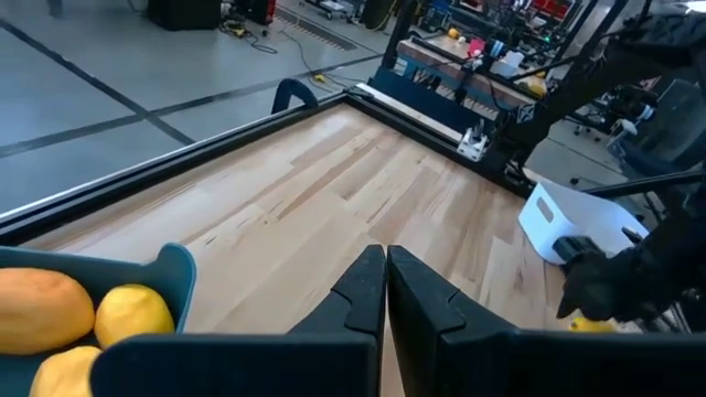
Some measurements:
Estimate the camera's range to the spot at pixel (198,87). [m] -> I'd say 2.54 m.
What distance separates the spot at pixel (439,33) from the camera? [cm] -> I'd say 233 cm.
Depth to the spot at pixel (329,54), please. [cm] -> The spot at pixel (329,54) sits about 414 cm away.
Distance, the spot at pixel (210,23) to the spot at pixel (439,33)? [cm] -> Just about 238 cm.
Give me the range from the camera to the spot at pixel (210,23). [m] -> The camera is 3.48 m from the spot at pixel (210,23).
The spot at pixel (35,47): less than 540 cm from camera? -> yes
